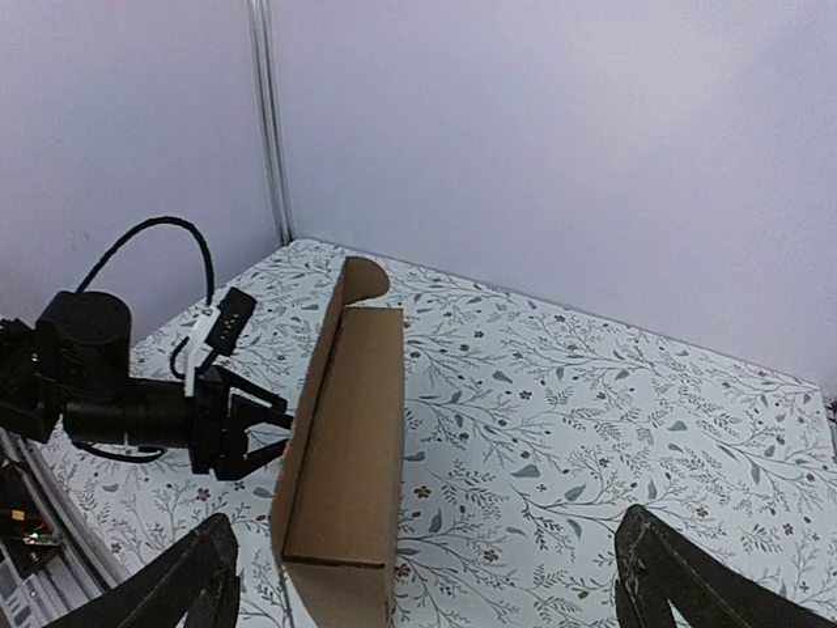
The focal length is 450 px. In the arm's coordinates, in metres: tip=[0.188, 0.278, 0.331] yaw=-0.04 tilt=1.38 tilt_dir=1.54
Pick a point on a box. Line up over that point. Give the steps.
Box: pixel (348, 432)
Spot straight below the gripper: below the picture
Error right in the picture ≈ -0.056 m
Error up in the picture ≈ 0.147 m
Picture right, in the arm's axes = (cos(yaw), sin(yaw)) = (cos(-0.04), sin(-0.04)) = (0.999, -0.040)
Picture up, in the arm's axes = (-sin(yaw), cos(yaw)) = (0.040, 0.999)
Move = error right × picture right + error up × picture up = -0.056 × (0.999, -0.040) + 0.147 × (0.040, 0.999) = (-0.050, 0.149) m
Goal = tip + move = (0.188, 0.278) + (-0.050, 0.149) = (0.138, 0.427) m
Length of the move = √((-0.050)² + 0.149²) = 0.157 m
Already lined up (within 0.02 m)? 0.157 ≥ 0.02, so no
